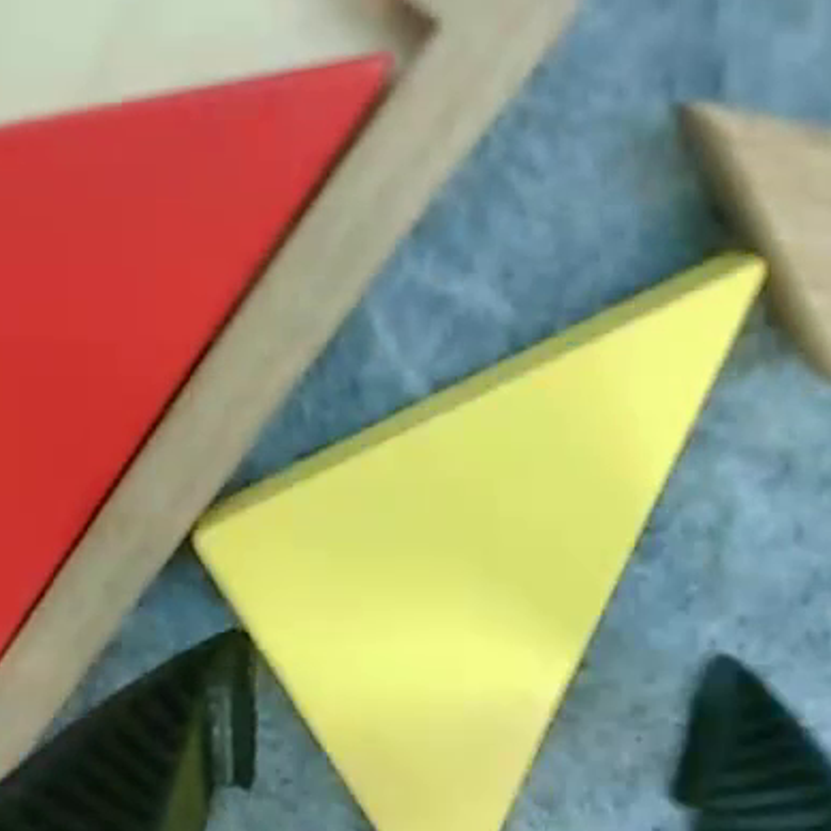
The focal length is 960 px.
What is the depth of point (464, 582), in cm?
10.9
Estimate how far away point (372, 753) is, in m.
0.12
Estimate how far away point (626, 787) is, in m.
0.13
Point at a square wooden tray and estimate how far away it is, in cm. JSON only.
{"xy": [315, 265], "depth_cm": 10.0}
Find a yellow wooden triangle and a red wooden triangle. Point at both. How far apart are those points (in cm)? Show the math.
Yellow wooden triangle: at (485, 586), depth ≈ 10.9 cm
Red wooden triangle: at (18, 330), depth ≈ 10.2 cm
Offset across the image ≈ 5.8 cm
Depth offset = 10.9 - 10.2 = 0.7 cm
Straight-line distance = sqrt(offset across the image^2 + depth offset^2) = sqrt(5.8^2 + 0.7^2) = 5.8 cm
